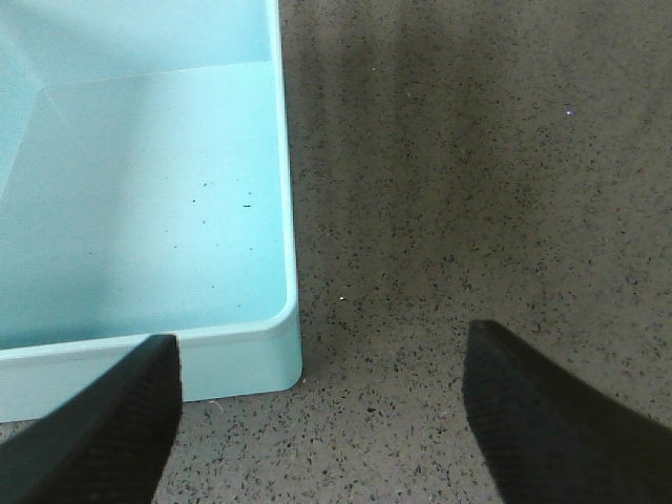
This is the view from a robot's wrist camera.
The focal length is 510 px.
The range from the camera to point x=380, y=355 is 0.299 meters.
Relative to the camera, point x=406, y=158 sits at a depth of 0.386 meters.
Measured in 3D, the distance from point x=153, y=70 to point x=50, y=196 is 0.145 meters.
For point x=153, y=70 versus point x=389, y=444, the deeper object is point x=153, y=70.
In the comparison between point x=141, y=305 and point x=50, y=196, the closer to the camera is point x=141, y=305.
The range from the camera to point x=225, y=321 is 0.315 meters.
